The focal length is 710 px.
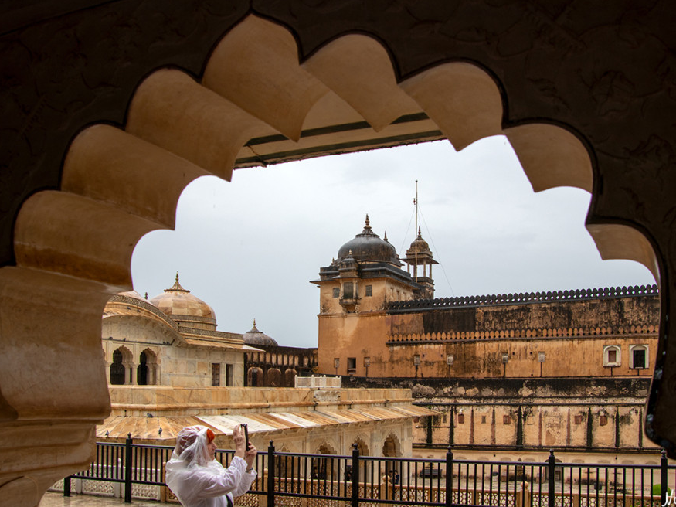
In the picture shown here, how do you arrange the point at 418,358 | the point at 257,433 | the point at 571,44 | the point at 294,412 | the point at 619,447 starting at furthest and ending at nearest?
the point at 418,358 → the point at 619,447 → the point at 294,412 → the point at 257,433 → the point at 571,44

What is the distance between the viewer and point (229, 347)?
23516 millimetres

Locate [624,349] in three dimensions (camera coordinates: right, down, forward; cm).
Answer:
(943, 316, 2326)

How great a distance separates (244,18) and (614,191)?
123 centimetres

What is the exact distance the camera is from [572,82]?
6.10 feet

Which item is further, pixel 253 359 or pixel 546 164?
pixel 253 359

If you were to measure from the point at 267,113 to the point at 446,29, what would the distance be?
0.77 m

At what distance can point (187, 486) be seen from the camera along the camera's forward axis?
2.75 meters

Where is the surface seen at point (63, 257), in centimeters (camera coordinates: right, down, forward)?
(-103, 2, 268)

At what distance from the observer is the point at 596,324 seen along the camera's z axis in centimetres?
2400

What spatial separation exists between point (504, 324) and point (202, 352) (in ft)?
35.2

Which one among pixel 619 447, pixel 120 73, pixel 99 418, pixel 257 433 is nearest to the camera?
pixel 120 73

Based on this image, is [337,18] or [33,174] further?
[33,174]

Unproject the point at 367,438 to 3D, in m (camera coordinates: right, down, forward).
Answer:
(0.69, 4.34, 16.64)

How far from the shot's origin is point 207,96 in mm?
2436

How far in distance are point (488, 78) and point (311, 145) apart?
5.46 ft

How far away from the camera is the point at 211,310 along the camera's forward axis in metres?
24.2

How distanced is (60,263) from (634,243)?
1.99 m

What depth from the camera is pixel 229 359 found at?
2405 centimetres

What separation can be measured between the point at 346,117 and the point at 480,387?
2182 centimetres

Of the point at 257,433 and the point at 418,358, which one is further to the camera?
the point at 418,358

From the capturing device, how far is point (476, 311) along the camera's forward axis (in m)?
26.2

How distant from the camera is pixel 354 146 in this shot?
3502 millimetres
